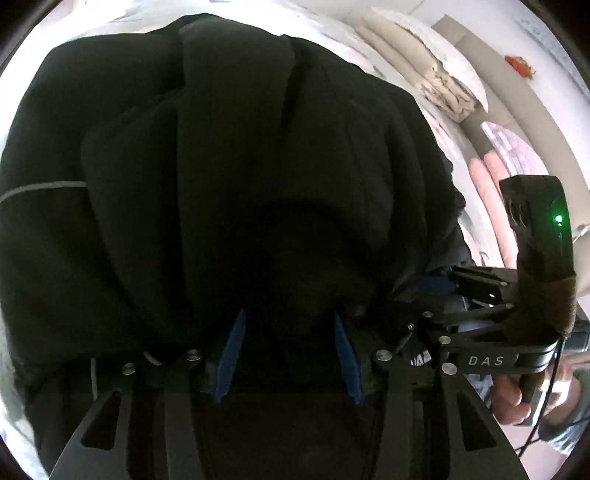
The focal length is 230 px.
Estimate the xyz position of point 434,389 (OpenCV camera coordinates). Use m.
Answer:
(0.049, 0.047, 0.055)

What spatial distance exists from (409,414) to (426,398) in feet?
0.063

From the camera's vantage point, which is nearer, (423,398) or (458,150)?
(423,398)

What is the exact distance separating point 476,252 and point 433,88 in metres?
0.776

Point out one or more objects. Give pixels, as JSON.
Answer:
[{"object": "large black garment", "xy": [228, 165]}]

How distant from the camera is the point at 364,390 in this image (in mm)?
61

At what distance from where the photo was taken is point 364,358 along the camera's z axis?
0.075 meters

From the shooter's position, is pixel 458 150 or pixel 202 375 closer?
pixel 202 375

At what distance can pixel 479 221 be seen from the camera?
46.0 cm

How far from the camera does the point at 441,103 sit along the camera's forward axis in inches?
28.31

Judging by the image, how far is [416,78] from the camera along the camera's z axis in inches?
24.81

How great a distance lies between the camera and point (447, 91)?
637mm

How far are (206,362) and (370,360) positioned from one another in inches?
2.36

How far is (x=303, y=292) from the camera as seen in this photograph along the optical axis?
0.106 meters

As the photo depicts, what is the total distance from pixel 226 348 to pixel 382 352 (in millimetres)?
61

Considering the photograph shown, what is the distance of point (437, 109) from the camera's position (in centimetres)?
72.0

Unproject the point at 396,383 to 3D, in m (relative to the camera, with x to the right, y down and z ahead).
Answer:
(0.033, 0.042, 0.058)
